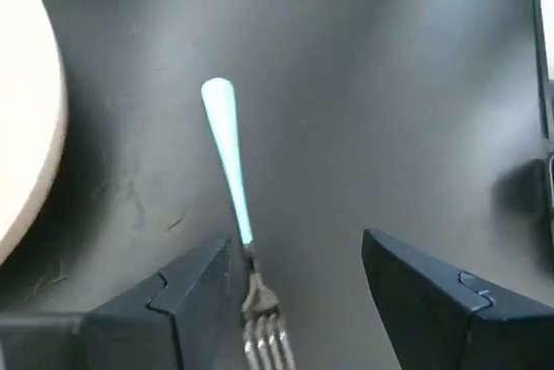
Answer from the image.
Operator: What's the horizontal offset of the tines at 265,329 from the tool tip in this view?
Robot: Left: 1.3 centimeters.
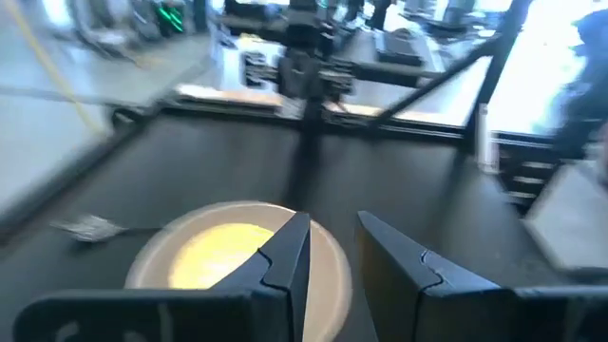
Operator: What's the horizontal offset of the plate at 143,271 from the tool tip in this view?
A: right: 17.3 centimeters
B: left: 17.3 centimeters
Robot: B: left: 17.3 centimeters
